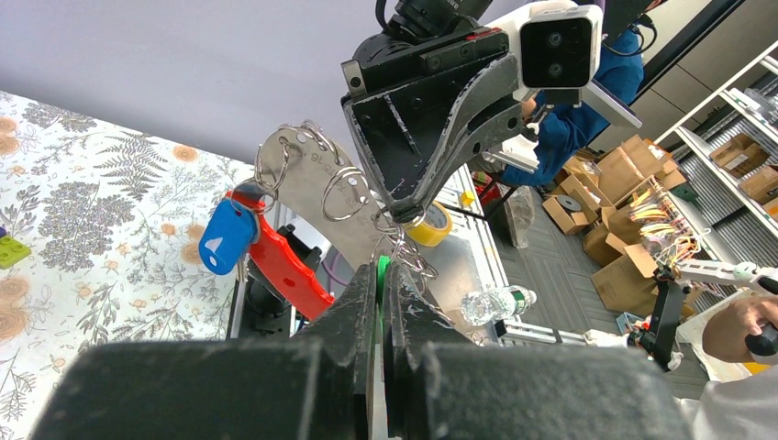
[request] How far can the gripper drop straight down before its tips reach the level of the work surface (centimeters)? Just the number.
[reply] 42.9
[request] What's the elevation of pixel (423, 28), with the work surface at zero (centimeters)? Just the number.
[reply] 45.8
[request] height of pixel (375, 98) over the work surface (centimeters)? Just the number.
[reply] 44.0
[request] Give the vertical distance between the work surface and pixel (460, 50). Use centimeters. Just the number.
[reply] 47.7
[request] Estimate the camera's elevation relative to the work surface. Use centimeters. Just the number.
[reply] 53.6
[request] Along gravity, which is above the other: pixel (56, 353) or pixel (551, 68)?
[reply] pixel (551, 68)
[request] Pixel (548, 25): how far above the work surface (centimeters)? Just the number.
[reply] 50.8
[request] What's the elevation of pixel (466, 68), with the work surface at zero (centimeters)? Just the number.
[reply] 47.2
